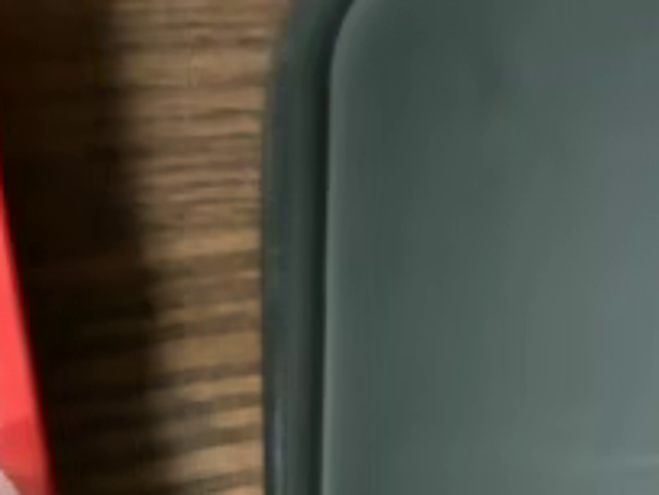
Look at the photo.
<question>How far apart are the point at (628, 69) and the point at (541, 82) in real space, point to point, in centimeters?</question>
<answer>1.0 centimeters.</answer>
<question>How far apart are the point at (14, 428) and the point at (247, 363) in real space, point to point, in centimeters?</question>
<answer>2.9 centimeters.</answer>
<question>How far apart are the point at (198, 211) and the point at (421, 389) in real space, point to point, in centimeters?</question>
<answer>3.3 centimeters.</answer>
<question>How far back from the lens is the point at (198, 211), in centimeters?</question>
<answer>11.0 centimeters.</answer>
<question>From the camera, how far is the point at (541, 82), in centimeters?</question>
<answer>11.7 centimeters.</answer>
